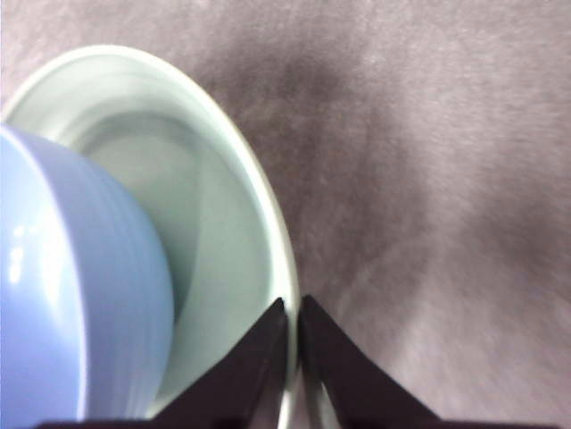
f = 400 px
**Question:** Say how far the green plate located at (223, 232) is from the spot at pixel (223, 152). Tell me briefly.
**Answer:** Roughly 3 cm in a straight line.

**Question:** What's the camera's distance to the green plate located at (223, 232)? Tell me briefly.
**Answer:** Close to 16 cm.

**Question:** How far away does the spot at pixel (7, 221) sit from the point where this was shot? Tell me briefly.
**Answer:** Roughly 19 cm from the viewpoint.

